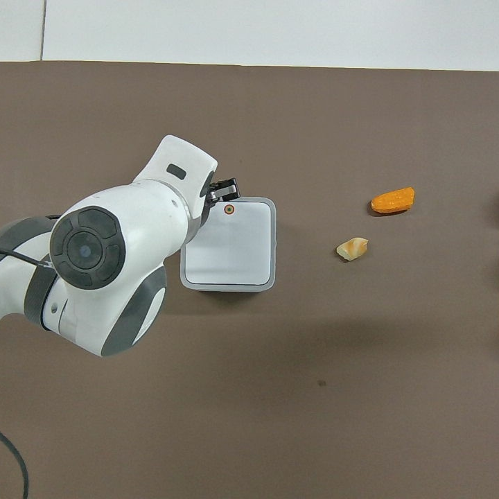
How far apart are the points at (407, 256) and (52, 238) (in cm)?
67.2
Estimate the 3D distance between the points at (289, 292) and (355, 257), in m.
0.137
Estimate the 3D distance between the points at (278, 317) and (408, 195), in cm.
32.5
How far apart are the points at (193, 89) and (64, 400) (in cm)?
62.6
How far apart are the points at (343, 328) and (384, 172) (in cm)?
30.3
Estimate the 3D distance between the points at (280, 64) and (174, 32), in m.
0.220
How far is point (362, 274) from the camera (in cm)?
88.1
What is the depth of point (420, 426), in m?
0.846
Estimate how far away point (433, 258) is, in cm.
88.6
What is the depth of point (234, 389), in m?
0.849
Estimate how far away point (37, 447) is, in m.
0.823
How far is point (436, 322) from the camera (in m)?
0.863
